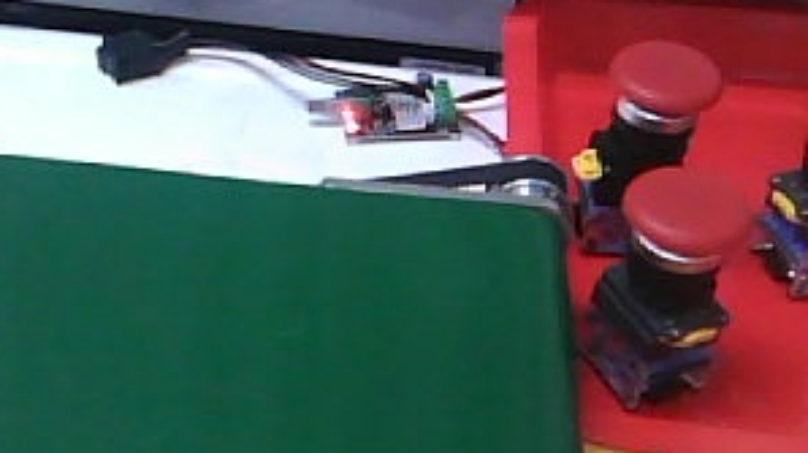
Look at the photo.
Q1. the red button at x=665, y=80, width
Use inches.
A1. about 1.4 inches

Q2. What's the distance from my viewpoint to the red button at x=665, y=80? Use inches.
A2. about 17.8 inches

